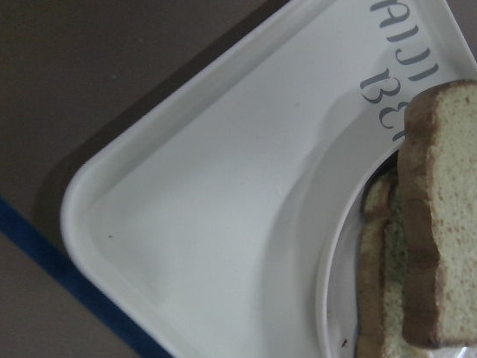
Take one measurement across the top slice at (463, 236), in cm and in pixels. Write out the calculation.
Real size ≈ 13.7 cm
Opposite edges: (463, 81), (463, 343)
Size in the image = 343 - 81 = 262 px
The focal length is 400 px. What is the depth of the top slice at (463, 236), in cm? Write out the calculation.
Depth = focal length × real size / size in the image = 400 × 13.7 / 262 = 20.9 cm
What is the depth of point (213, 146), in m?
0.200
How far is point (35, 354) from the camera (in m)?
0.169
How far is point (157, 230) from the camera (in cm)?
18.9
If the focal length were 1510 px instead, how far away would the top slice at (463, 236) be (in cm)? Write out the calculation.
Depth = focal length × real size / size in the image = 1510 × 13.7 / 262 = 79.0 cm
